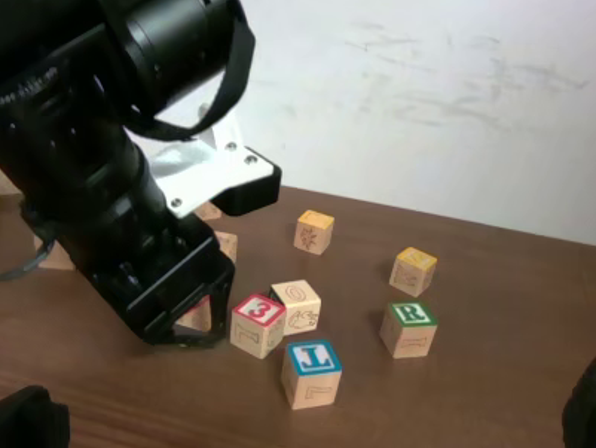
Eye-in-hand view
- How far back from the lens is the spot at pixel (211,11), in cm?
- 21.9 cm.
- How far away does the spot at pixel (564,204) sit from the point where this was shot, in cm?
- 60.0 cm.
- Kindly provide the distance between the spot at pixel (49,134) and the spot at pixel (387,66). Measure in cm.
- 43.4 cm.
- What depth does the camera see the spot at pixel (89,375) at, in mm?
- 312 mm.
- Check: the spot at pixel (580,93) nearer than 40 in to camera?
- Yes.
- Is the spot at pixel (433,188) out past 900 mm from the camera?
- No.
